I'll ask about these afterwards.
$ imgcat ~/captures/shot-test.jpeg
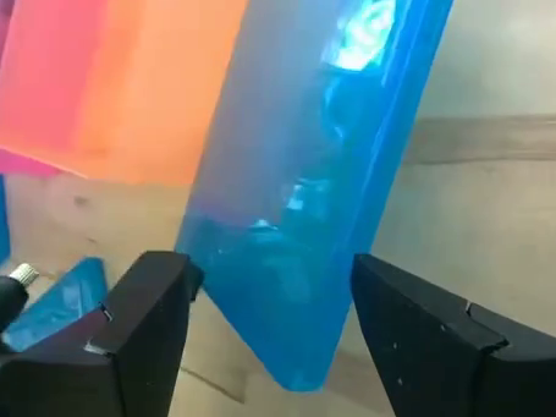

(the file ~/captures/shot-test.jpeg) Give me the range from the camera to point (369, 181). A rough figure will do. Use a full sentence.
The scene depth at point (369, 181) is 106 mm.
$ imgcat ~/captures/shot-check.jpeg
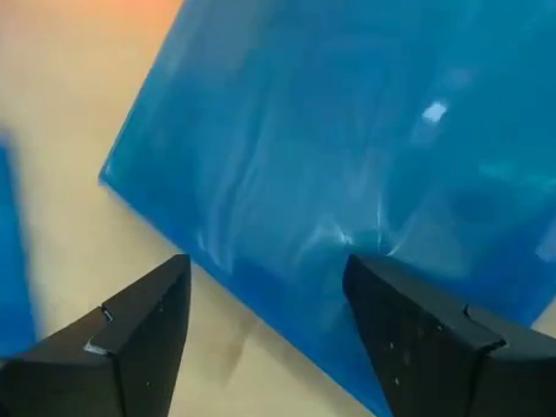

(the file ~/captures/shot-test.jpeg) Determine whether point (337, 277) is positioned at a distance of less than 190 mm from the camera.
yes
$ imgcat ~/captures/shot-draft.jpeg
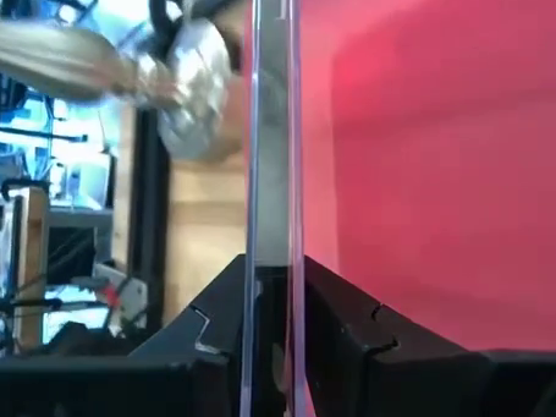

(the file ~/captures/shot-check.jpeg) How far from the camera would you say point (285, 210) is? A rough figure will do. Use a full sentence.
Looking through the camera, point (285, 210) is about 117 mm away.
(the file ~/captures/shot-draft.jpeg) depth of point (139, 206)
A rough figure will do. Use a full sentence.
The depth of point (139, 206) is 488 mm.
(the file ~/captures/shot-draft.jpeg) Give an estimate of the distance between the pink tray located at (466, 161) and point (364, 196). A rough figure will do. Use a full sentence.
The 3D distance between the pink tray located at (466, 161) and point (364, 196) comes to 61 mm.
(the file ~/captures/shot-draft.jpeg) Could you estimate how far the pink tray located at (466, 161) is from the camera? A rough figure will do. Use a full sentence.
The range from the camera to the pink tray located at (466, 161) is 203 mm.
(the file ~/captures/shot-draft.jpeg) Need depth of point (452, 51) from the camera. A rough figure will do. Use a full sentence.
The camera sees point (452, 51) at a depth of 208 mm.
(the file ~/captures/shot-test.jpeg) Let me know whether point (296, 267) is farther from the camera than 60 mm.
yes
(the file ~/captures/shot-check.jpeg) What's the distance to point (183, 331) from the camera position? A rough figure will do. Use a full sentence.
Point (183, 331) has a depth from the camera of 94 mm.
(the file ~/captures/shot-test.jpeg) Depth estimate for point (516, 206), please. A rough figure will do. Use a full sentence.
Looking through the camera, point (516, 206) is about 147 mm away.
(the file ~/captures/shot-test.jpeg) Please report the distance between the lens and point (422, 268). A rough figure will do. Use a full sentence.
The camera's distance to point (422, 268) comes out to 161 mm.
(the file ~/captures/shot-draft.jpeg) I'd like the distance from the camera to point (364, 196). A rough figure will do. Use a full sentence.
From the lens, point (364, 196) is about 247 mm away.
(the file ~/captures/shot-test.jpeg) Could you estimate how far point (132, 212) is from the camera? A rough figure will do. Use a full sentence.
The depth of point (132, 212) is 280 mm.
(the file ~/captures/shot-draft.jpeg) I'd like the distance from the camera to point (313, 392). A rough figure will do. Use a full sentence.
Point (313, 392) lies at roughly 87 mm from the camera.
